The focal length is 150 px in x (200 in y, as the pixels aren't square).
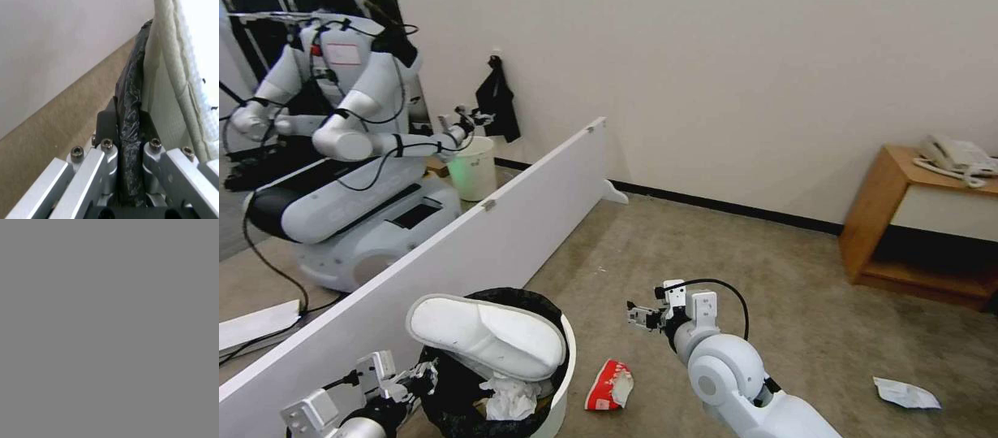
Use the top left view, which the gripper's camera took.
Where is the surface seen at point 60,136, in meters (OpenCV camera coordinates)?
(-0.169, 0.070, 0.510)

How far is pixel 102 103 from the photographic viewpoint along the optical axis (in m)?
0.682

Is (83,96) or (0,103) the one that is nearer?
(0,103)

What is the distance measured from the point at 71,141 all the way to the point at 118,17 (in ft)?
1.491

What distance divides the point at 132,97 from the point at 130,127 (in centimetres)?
2.0

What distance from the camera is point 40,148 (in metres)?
0.461

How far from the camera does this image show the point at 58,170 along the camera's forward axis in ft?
0.240

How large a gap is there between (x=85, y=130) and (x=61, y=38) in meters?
0.263

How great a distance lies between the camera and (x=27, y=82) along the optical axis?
1.341 feet

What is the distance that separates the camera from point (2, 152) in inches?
16.21

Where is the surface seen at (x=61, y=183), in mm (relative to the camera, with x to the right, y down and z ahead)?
(-24, 27, 73)

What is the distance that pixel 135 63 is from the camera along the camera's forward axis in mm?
122

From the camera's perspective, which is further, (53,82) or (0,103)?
(53,82)

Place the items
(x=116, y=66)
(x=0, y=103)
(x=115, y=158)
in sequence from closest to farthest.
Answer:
(x=115, y=158), (x=0, y=103), (x=116, y=66)

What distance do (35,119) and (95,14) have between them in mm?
331

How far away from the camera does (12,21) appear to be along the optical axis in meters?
0.286

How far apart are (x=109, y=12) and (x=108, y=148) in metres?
0.558

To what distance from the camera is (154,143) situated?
0.094 m

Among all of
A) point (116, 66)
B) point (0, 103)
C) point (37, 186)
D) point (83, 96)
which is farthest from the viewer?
point (116, 66)

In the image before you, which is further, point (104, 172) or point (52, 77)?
point (52, 77)

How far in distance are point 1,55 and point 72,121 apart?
0.958 ft

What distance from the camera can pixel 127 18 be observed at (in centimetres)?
79.1

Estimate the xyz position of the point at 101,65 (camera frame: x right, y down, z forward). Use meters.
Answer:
(-0.041, -0.177, 0.802)
